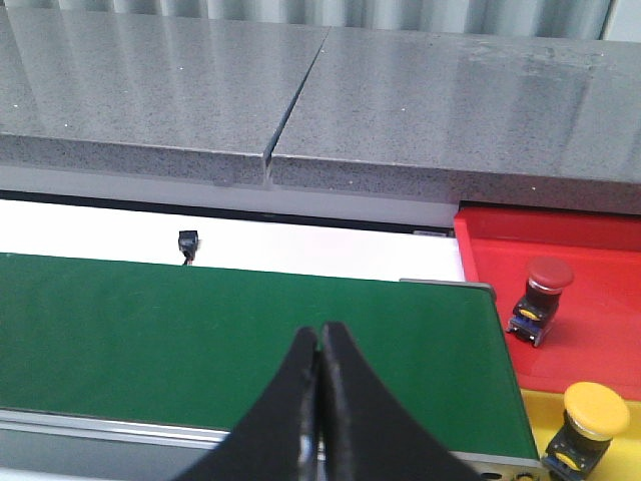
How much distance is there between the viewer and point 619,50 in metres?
0.938

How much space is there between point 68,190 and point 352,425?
2.071ft

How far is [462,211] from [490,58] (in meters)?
0.434

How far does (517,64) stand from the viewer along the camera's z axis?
0.846 metres

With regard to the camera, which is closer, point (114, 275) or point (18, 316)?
point (18, 316)

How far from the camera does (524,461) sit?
0.287 metres

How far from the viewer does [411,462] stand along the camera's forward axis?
6.3 cm

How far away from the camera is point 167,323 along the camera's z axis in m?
0.369

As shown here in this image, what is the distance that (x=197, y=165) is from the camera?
55.6cm

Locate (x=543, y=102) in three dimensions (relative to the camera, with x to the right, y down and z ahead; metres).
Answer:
(0.317, -0.177, 0.699)

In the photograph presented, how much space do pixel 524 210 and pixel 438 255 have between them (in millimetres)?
108

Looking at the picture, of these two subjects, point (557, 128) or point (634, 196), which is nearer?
point (634, 196)

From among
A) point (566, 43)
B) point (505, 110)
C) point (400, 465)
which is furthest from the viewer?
point (566, 43)

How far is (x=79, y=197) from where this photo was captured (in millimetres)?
621

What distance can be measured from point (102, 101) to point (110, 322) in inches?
15.42

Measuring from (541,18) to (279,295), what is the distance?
0.931m

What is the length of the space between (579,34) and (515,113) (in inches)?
20.64

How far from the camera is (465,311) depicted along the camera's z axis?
38.7 centimetres

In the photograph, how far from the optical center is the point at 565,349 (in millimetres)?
447

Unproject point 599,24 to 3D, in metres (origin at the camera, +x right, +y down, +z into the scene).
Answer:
(0.575, -0.417, 1.014)

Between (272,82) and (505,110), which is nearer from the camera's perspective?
(505,110)

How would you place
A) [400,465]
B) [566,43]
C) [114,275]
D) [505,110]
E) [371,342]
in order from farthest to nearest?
[566,43], [505,110], [114,275], [371,342], [400,465]

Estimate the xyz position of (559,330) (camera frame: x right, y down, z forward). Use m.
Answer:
(0.227, 0.095, 0.467)
